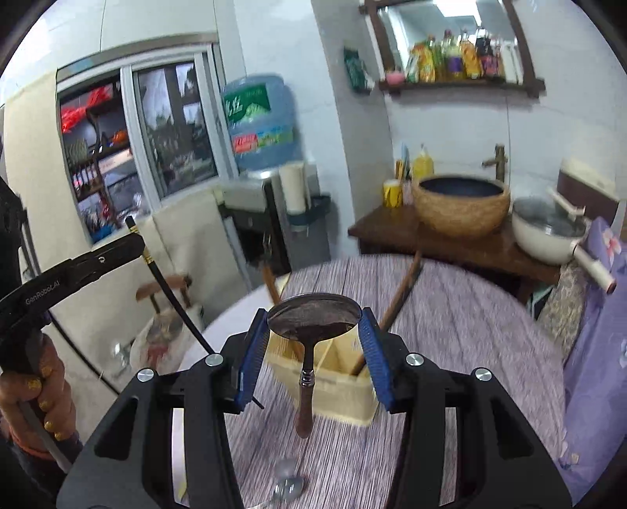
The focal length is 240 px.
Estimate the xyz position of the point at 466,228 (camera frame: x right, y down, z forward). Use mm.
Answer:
(473, -76, 643)

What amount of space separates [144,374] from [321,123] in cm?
94.9

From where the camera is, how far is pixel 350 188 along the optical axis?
90.8 centimetres

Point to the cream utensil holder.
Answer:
(337, 396)

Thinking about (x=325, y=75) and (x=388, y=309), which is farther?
(x=325, y=75)

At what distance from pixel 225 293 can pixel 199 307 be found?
0.29 metres

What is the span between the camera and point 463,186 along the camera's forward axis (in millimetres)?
835

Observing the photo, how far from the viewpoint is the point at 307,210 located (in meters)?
0.85

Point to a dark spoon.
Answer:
[314,313]

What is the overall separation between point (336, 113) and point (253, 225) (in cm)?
54.9

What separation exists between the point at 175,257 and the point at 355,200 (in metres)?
0.80

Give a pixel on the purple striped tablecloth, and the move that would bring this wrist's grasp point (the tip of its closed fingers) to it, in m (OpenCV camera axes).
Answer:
(470,333), offset (0.307, 0.122, 0.254)

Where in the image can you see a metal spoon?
(288, 484)

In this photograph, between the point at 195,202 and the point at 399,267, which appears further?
the point at 195,202

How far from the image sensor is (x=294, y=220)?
869 mm

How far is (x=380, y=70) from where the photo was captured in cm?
88.1

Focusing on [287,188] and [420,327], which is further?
[287,188]

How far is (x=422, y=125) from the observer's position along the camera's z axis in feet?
3.02

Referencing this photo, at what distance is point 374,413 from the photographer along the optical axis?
30.3cm

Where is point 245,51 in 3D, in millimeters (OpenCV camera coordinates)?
(-349, -1017, 858)

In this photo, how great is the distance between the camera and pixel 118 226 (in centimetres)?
80.4
